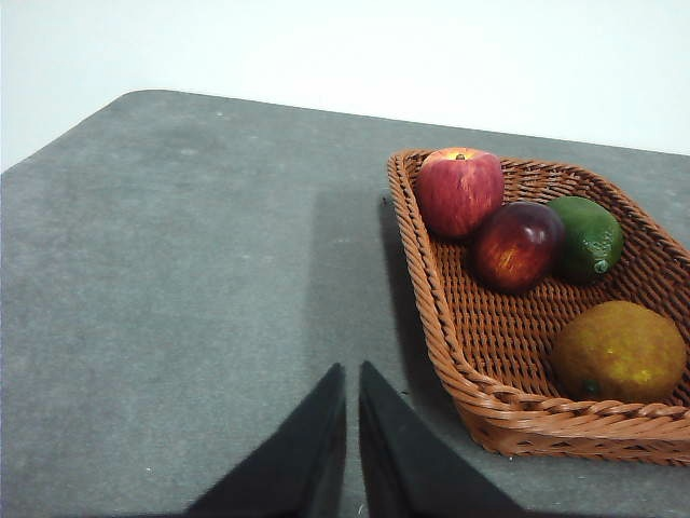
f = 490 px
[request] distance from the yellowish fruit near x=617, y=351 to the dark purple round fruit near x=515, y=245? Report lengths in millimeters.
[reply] ~99 millimeters
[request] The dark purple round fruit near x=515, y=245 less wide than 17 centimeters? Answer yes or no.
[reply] yes
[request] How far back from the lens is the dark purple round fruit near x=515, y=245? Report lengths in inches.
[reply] ~12.9 inches
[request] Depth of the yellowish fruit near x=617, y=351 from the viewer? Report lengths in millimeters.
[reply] ~251 millimeters
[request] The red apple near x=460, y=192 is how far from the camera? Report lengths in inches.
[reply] ~14.6 inches
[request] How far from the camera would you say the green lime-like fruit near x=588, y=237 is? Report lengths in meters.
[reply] ~0.350 meters
